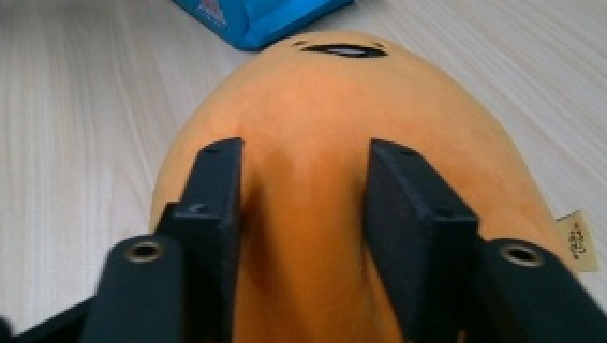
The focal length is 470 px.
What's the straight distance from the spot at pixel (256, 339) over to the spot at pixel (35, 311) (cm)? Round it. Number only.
14
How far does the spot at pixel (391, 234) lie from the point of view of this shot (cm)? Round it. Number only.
8
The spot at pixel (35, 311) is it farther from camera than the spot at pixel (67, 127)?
no
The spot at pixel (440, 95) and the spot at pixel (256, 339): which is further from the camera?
spot at pixel (440, 95)
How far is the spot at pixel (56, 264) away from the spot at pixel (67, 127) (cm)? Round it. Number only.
9
